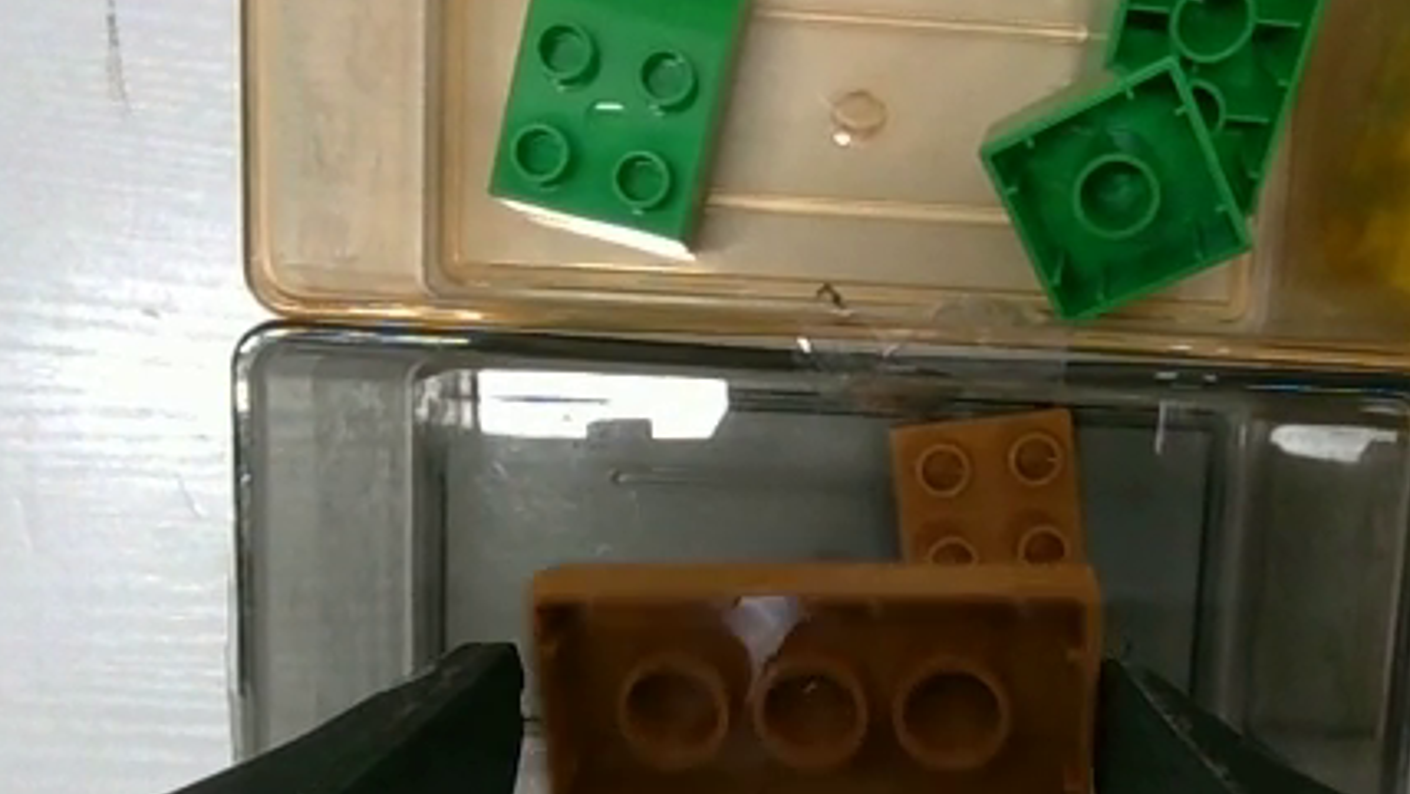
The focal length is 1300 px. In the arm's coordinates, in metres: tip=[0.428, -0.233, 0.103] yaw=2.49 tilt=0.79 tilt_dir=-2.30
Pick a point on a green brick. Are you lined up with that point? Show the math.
Green brick: pixel (634, 28)
Where the gripper would land, going straight down: (797, 687)
Error right in the image ≈ -0.023 m
Error up in the image ≈ 0.092 m
Image right, in the arm's axes = (cos(yaw), sin(yaw)) = (cos(2.49), sin(2.49)) = (-0.795, 0.606)
Image up, in the arm's axes = (-sin(yaw), cos(yaw)) = (-0.606, -0.795)
Move = error right · image right + error up · image up = -0.023 · (-0.795, 0.606) + 0.092 · (-0.606, -0.795) = (-0.037, -0.087) m
Goal = tip + move = (0.428, -0.233) + (-0.037, -0.087) = (0.391, -0.320) m
Distance to move = √((-0.037)² + (-0.087)²) = 0.095 m
Lined up (within 0.02 m)? 0.095 ≥ 0.02, so no
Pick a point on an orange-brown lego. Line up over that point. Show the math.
Orange-brown lego: pixel (723, 696)
Where the gripper would land, going straight down: (797, 687)
Error right in the image ≈ -0.008 m
Error up in the image ≈ 0.002 m
Image right, in the arm's axes = (cos(yaw), sin(yaw)) = (cos(2.49), sin(2.49)) = (-0.795, 0.606)
Image up, in the arm's axes = (-sin(yaw), cos(yaw)) = (-0.606, -0.795)
Move = error right · image right + error up · image up = -0.008 · (-0.795, 0.606) + 0.002 · (-0.606, -0.795) = (0.005, -0.006) m
Goal = tip + move = (0.428, -0.233) + (0.005, -0.006) = (0.433, -0.239) m
Distance to move = √(0.005² + (-0.006)²) = 0.008 m
Lined up to begin with (within 0.02 m)? 0.008 < 0.02, so yes
